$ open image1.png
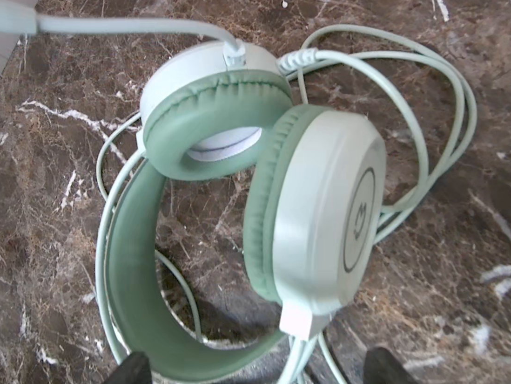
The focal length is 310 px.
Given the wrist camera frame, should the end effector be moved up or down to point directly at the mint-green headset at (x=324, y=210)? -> Up.
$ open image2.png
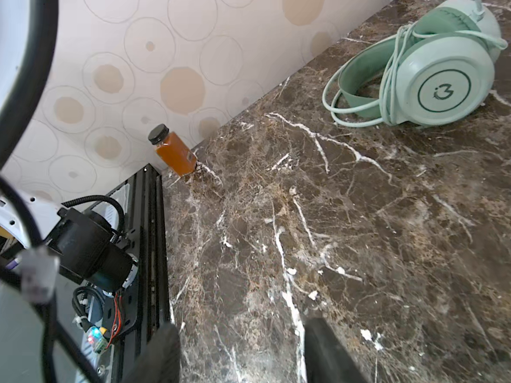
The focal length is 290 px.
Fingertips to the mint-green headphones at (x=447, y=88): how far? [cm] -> 36.1 cm.
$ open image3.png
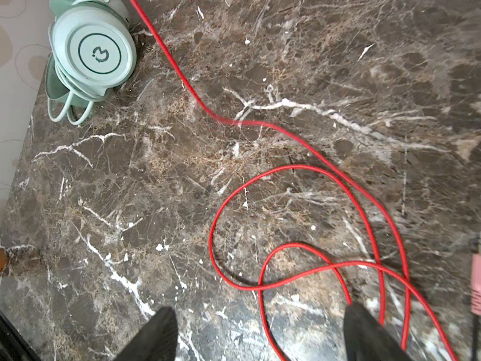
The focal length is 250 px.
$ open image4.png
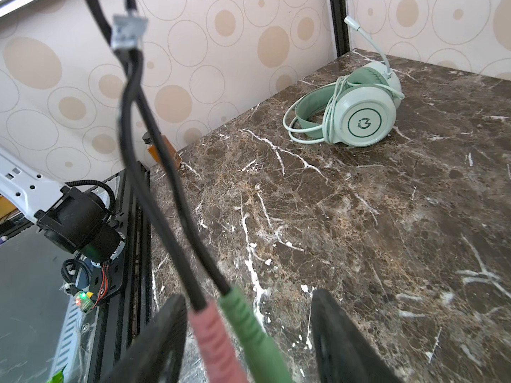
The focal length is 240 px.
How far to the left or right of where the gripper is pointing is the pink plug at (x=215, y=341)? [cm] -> Left: 1.1 cm.
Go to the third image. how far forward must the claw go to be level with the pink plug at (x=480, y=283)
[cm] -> 5.2 cm.
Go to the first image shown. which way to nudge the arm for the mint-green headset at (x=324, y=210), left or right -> Right.
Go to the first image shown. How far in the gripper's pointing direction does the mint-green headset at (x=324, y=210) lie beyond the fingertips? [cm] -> 4.7 cm.
